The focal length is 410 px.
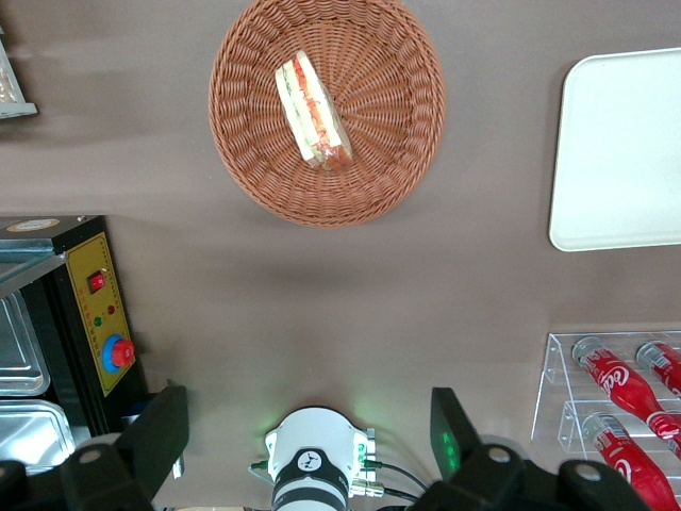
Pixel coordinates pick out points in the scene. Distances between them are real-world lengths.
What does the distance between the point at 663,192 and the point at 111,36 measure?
2.580 ft

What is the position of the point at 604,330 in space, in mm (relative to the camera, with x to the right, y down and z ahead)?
(429, 114, 672)

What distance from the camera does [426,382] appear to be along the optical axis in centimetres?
71.8

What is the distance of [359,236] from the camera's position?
24.60 inches

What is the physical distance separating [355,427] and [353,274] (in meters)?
0.308

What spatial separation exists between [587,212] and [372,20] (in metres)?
0.403

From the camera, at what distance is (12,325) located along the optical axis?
1.720 ft

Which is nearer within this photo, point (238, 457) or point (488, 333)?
point (488, 333)

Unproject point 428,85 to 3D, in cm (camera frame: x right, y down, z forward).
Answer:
(10.4, -21.6, 50.6)

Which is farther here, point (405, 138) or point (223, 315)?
point (223, 315)

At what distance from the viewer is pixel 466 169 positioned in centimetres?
58.4

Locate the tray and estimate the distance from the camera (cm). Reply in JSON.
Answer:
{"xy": [624, 150], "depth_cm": 56.7}

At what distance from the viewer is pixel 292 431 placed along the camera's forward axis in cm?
70.1

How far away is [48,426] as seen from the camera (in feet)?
1.900

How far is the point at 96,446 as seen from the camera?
0.107 m

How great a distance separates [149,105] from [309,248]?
0.297 m

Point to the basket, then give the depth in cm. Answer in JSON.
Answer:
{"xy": [394, 159], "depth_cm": 56.5}

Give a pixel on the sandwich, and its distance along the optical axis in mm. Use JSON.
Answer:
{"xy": [311, 110], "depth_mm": 471}

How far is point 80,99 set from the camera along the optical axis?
1.844 ft

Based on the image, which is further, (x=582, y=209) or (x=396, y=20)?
(x=582, y=209)
